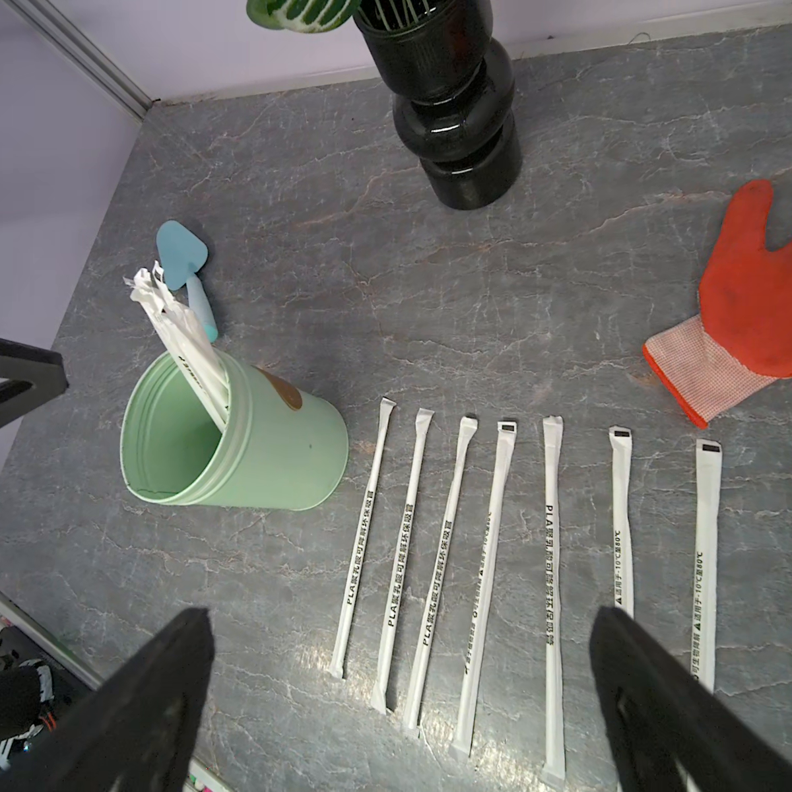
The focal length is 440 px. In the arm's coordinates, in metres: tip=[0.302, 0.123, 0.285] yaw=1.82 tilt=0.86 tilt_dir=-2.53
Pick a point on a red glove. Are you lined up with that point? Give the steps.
Red glove: at (791, 303)
Going straight down, the gripper lands at: (536, 571)
Error right in the picture ≈ 0.184 m
Error up in the picture ≈ 0.163 m
Picture right, in the arm's axes = (cos(yaw), sin(yaw)) = (cos(1.82), sin(1.82)) = (-0.247, 0.969)
Picture up, in the arm's axes = (-sin(yaw), cos(yaw)) = (-0.969, -0.247)
Move = error right × picture right + error up × picture up = 0.184 × (-0.247, 0.969) + 0.163 × (-0.969, -0.247) = (-0.203, 0.138) m
Goal = tip + move = (0.302, 0.123) + (-0.203, 0.138) = (0.099, 0.261) m
Distance to move = √((-0.203)² + 0.138²) = 0.245 m
Lined up (within 0.02 m)? 0.245 ≥ 0.02, so no
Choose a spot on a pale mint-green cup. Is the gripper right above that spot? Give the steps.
Pale mint-green cup: at (276, 460)
Going straight down, the gripper lands at: (536, 571)
Error right in the picture ≈ -0.169 m
Error up in the picture ≈ 0.073 m
Picture right, in the arm's axes = (cos(yaw), sin(yaw)) = (cos(1.82), sin(1.82)) = (-0.247, 0.969)
Picture up, in the arm's axes = (-sin(yaw), cos(yaw)) = (-0.969, -0.247)
Move = error right × picture right + error up × picture up = -0.169 × (-0.247, 0.969) + 0.073 × (-0.969, -0.247) = (-0.029, -0.182) m
Goal = tip + move = (0.302, 0.123) + (-0.029, -0.182) = (0.273, -0.059) m
Distance to move = √((-0.029)² + (-0.182)²) = 0.184 m
Lined up (within 0.02 m)? 0.184 ≥ 0.02, so no
